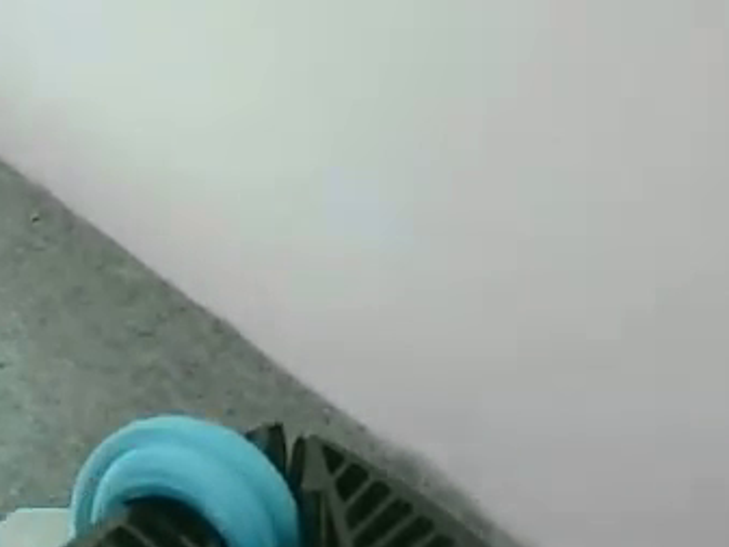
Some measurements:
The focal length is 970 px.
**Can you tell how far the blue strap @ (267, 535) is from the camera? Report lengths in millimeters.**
About 112 mm

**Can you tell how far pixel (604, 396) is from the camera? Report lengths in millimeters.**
About 489 mm

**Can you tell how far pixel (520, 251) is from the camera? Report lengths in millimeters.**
About 483 mm

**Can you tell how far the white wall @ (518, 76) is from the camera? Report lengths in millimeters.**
About 447 mm

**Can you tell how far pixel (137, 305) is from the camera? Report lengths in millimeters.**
About 592 mm

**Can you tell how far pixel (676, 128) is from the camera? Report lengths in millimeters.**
About 418 mm

